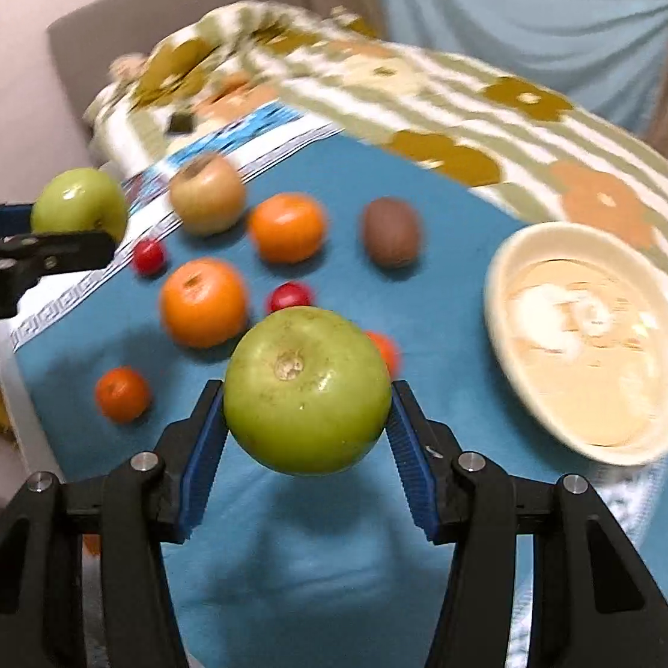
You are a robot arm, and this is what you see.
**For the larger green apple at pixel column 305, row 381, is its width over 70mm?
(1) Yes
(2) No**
2

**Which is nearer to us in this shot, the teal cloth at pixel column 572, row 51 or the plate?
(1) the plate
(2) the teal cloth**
1

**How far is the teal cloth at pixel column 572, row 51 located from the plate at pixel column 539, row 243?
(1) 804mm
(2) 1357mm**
2

